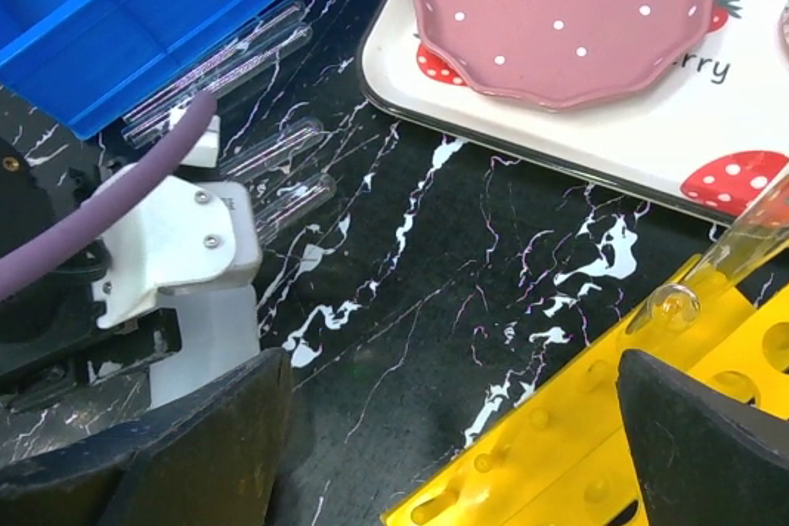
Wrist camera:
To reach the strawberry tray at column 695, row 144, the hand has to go right.
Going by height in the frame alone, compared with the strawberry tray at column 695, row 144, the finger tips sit lower.
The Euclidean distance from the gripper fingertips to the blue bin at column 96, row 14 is 13in.
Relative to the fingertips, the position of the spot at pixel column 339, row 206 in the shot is higher.
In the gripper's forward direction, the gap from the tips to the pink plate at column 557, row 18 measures 12in.
